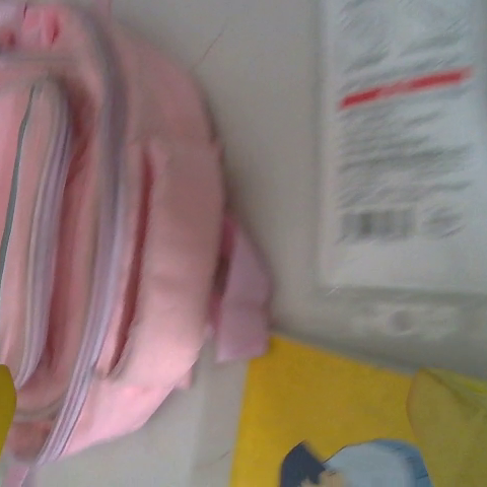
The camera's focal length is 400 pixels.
The lateral shift required before the jaws line up with the yellow book at 330,416 is 2.2 inches right.
The camera is separated from the yellow book at 330,416 by 7.2 inches.
